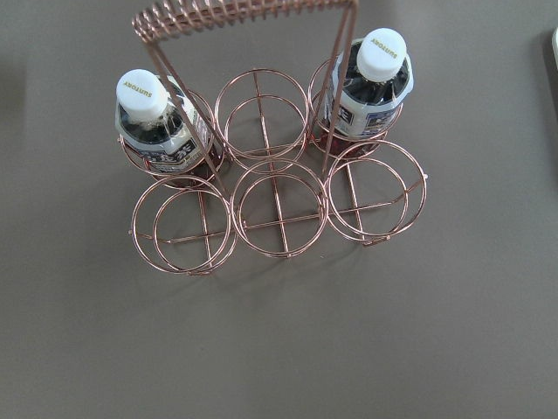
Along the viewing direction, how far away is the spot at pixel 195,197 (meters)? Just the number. 0.478
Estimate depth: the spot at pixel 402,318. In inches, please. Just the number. 17.7
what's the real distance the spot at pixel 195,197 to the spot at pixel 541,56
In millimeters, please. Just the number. 457
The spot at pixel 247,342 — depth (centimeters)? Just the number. 44.8
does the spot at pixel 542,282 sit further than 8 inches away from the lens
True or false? true
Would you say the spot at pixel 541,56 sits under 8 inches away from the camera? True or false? false
